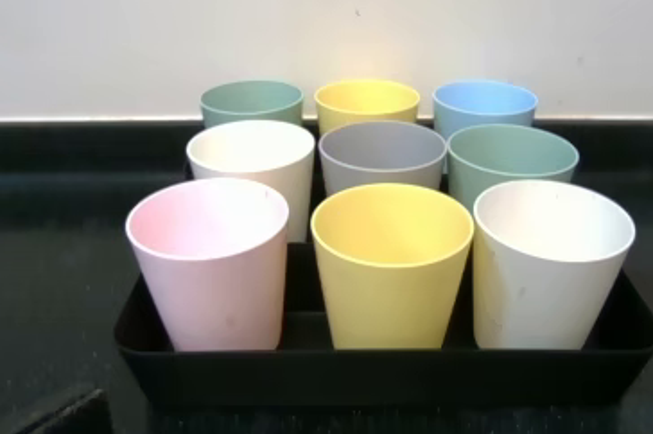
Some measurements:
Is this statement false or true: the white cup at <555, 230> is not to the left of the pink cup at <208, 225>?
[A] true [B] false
[A]
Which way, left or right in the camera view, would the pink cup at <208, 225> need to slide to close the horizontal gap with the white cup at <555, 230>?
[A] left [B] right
[B]
